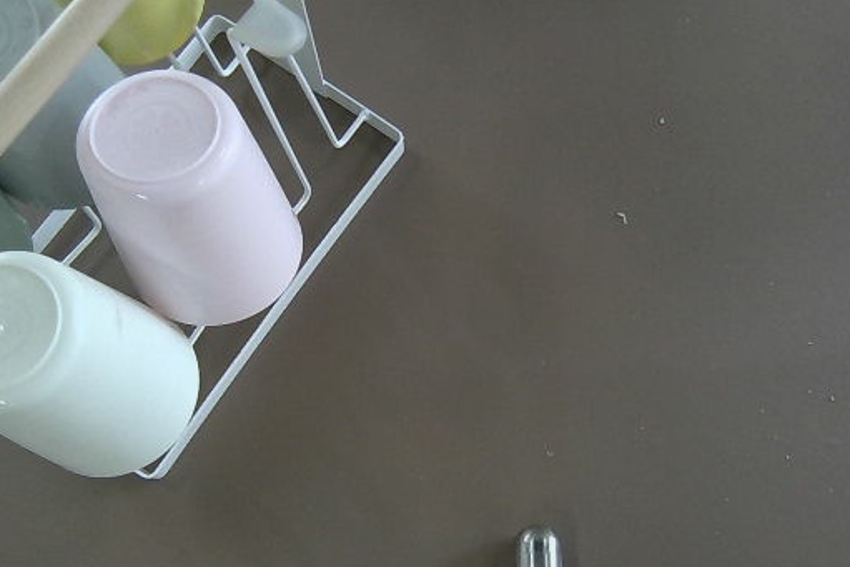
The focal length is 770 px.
Query: teleop here, will the cup at (197, 212) fit between the pads at 4 cm open? Reply YES or NO.
Result: NO.
Query: The length of the cup at (197, 212) is what? (Unit: cm) No need to be exact.
Result: That's around 10 cm.
